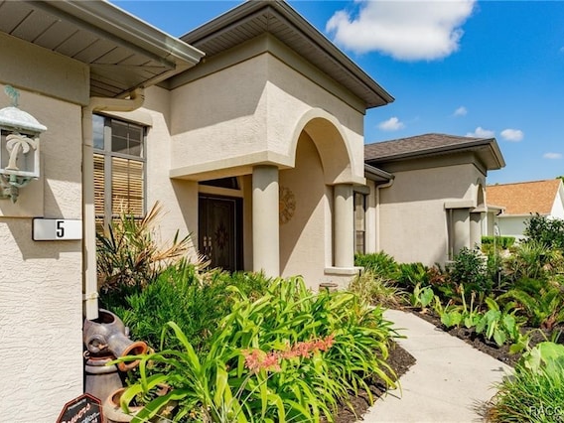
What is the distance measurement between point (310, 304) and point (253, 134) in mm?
3605

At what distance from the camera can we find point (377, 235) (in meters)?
14.0

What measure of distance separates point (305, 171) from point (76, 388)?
7.96m

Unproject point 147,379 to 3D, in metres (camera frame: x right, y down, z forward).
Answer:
(-1.24, 1.56, 3.07)

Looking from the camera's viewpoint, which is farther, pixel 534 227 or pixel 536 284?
pixel 534 227

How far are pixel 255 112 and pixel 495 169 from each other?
44.1 ft

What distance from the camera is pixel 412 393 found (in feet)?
14.4

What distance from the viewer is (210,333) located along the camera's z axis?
13.2 feet

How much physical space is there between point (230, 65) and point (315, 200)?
4.47m

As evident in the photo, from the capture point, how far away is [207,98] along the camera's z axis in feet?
24.7

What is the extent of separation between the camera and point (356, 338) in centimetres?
477

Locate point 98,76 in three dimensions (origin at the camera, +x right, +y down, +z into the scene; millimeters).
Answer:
(-2198, -1616, 3980)

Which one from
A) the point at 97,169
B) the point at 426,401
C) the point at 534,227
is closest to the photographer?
the point at 426,401

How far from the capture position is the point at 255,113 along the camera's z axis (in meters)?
6.68

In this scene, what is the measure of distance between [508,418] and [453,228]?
32.9 feet

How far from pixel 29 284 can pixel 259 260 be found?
4.22m

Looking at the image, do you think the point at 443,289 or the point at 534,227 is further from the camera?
the point at 534,227

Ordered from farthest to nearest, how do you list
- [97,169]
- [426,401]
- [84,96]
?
[97,169], [426,401], [84,96]

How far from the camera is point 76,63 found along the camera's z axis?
3.50 meters

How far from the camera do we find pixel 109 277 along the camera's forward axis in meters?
4.94

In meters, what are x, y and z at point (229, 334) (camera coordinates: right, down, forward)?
(-0.55, 1.29, 3.50)

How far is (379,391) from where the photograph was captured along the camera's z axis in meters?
4.40

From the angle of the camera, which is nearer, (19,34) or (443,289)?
(19,34)
